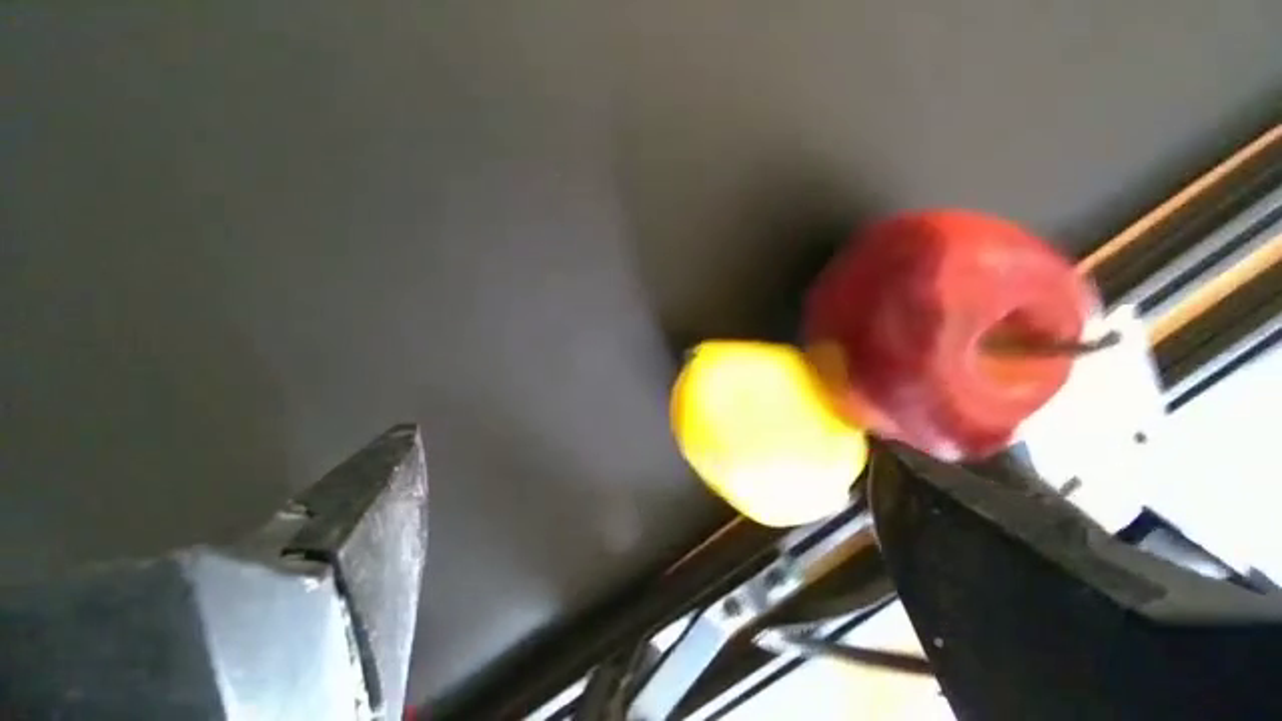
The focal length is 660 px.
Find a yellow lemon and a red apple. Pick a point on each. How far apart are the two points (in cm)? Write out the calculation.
Yellow lemon: at (776, 453), depth ≈ 19.5 cm
Red apple: at (950, 289), depth ≈ 16.9 cm
Gap across the image ≈ 6.1 cm
Depth gap = 19.5 − 16.9 = 2.6 cm
Straight-line distance = √(gap across the image² + depth gap²) = √(6.1² + 2.6²) = 6.6 cm
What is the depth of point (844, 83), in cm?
20.2
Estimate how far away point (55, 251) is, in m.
0.183
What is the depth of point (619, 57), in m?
0.188
